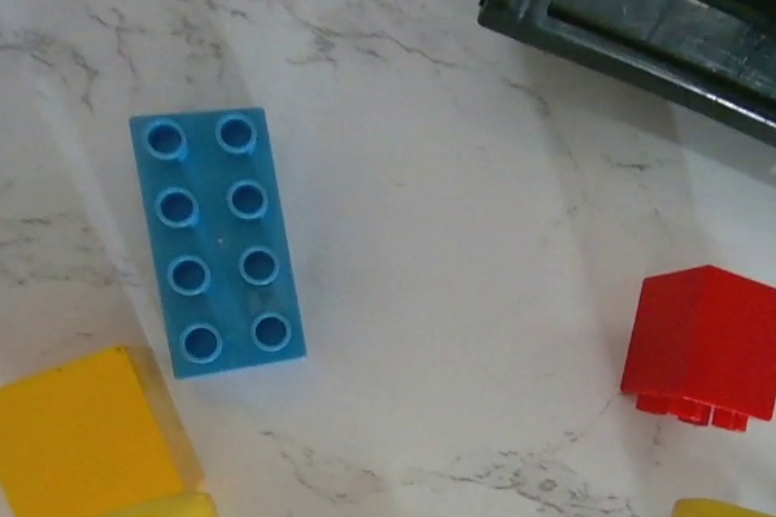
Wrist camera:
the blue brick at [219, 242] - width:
31 millimeters
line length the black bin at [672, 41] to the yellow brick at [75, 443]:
178 millimeters
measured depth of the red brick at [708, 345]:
169 millimeters
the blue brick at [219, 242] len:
62 millimeters
